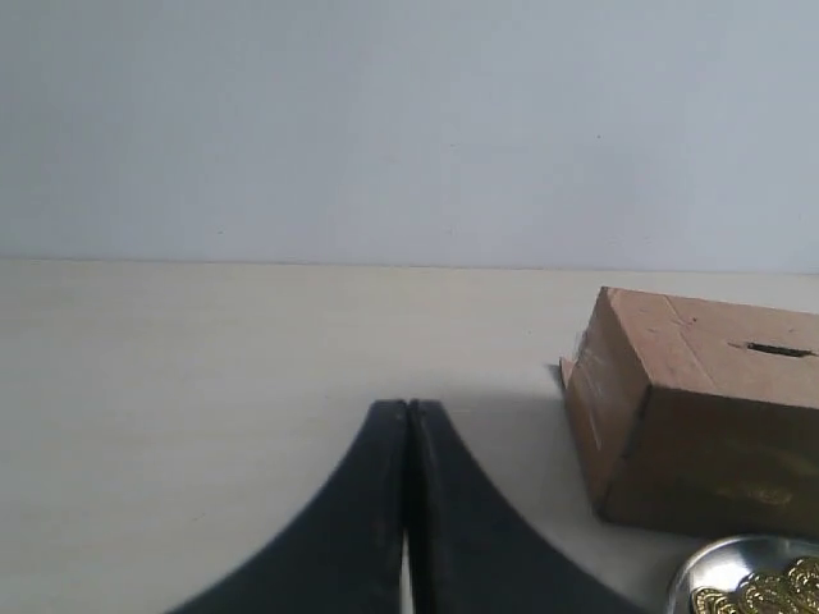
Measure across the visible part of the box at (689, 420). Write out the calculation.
Physical size: about 16.2 cm
Edges: (689, 298), (689, 535)
Size in the image = 535 - 298 = 237 px
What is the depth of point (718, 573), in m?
0.36
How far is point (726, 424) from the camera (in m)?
0.36
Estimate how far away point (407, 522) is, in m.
0.10
